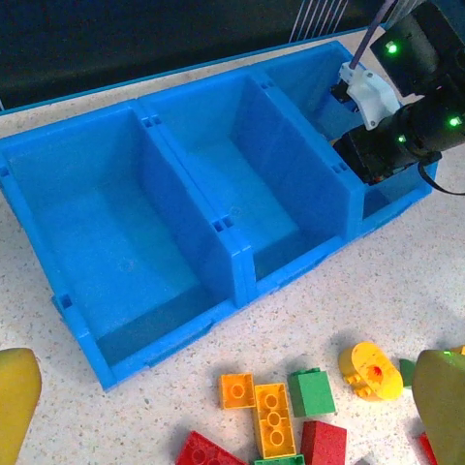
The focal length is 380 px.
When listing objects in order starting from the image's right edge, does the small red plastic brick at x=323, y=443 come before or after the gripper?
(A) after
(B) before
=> B
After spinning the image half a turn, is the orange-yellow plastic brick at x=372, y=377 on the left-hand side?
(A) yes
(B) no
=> A
